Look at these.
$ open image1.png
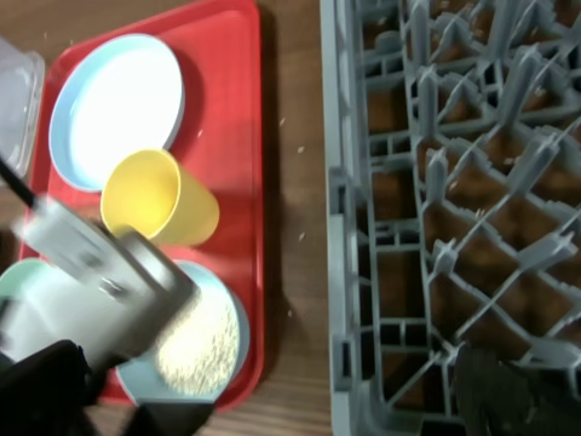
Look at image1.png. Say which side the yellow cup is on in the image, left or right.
left
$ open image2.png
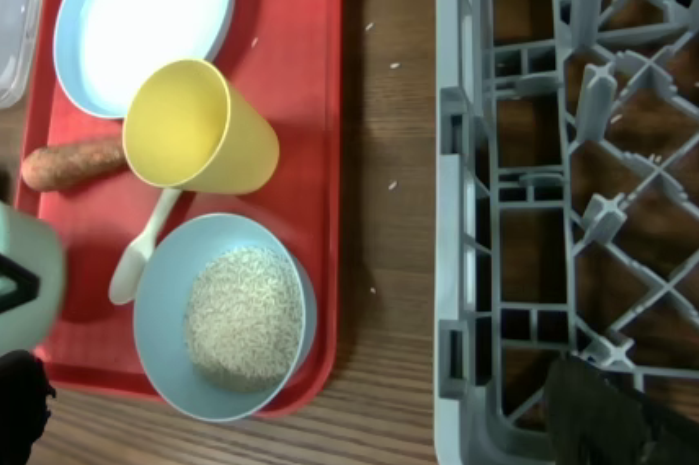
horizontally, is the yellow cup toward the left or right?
left
